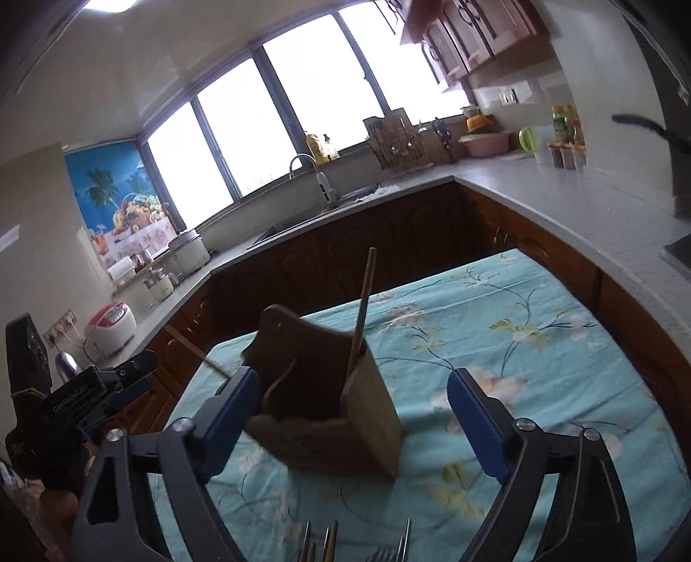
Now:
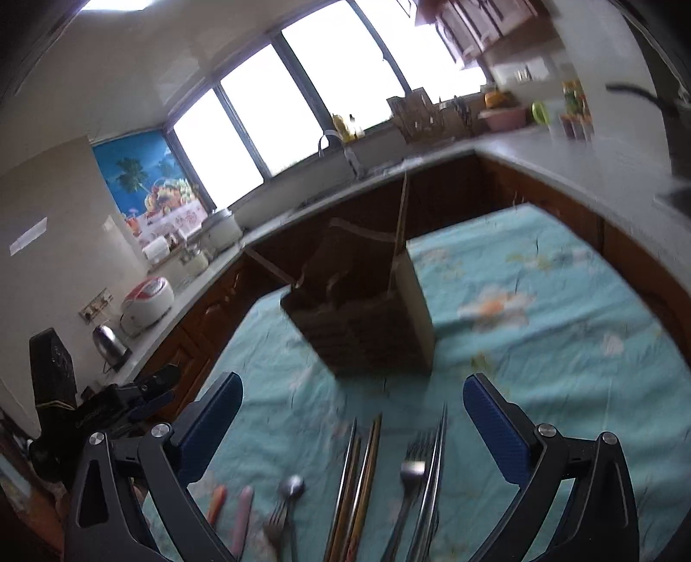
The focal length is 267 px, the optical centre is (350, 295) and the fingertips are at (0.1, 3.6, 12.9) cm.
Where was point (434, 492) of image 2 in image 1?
out of view
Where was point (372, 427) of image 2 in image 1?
[327, 534]
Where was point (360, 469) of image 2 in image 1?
out of view
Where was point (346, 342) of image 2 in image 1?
[294, 447]
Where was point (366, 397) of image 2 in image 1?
[321, 500]
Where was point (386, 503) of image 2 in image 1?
out of view
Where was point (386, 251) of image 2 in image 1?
[341, 349]
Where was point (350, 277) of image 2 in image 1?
[295, 378]
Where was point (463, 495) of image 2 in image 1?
out of view
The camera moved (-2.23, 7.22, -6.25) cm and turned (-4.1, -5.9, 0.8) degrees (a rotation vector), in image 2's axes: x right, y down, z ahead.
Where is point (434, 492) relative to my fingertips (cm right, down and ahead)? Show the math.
Same point in image 1: out of view, so can't triangulate
Depth ≈ 16.5 cm
Right of the camera ≈ 6.8 cm
Down from the camera ≈ 16.0 cm
Offset = (right, down, depth) - fingertips = (6.8, 16.0, 16.5) - (0.1, 3.6, 12.9) = (6.7, 12.4, 3.6) cm
Between the fingers? no
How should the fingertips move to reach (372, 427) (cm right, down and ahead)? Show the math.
Same point in image 1: (327, 534)
Lens distortion: too large to triangulate
Depth ≈ 24.7 cm
Right of the camera ≈ 2.2 cm
Down from the camera ≈ 13.4 cm
Offset = (right, down, depth) - fingertips = (2.2, 13.4, 24.7) - (0.1, 3.6, 12.9) = (2.1, 9.8, 11.8) cm
Between the fingers? no
